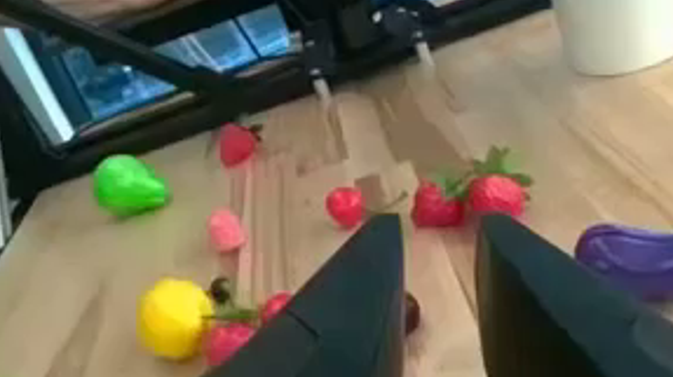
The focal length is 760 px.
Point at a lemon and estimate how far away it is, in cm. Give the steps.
Pixel: (177, 307)
Endpoints: (157, 355), (187, 281)
Apparent size = √((187 − 157)² + (355 − 281)²) = 80 px
Real size ≈ 4.3 cm
Depth = focal length × real size ÷ apparent size = 760 × 4.3 ÷ 80 = 40.9 cm
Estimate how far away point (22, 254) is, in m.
0.64
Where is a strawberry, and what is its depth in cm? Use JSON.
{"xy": [238, 136], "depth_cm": 67.4}
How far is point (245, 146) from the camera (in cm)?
67.0
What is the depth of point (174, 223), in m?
0.60
